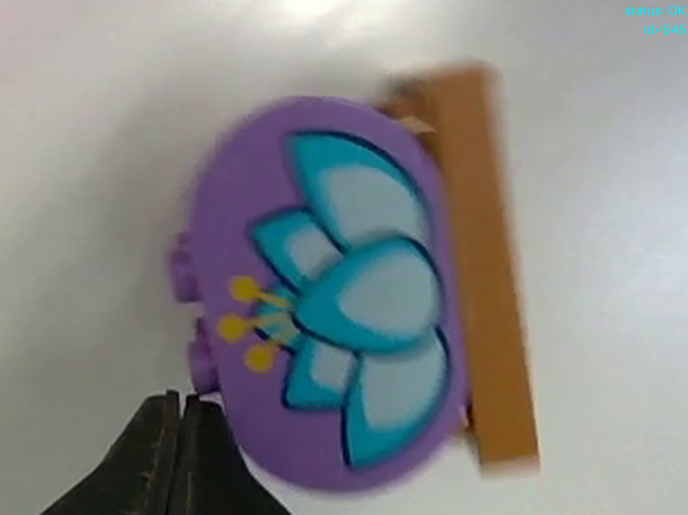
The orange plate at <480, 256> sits 136 millimetres from the camera.
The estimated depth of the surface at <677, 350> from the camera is 176 millimetres.
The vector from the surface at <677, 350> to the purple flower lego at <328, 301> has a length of 80 millimetres.
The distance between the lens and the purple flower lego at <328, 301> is 131 millimetres.
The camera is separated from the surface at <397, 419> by 133 millimetres.
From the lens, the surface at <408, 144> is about 131 millimetres away.
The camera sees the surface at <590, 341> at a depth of 173 millimetres.
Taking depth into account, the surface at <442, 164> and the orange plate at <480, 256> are 15 millimetres apart.
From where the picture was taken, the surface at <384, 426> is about 133 millimetres away.
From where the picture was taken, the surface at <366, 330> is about 132 millimetres away.
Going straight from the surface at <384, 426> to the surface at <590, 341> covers 58 millimetres.
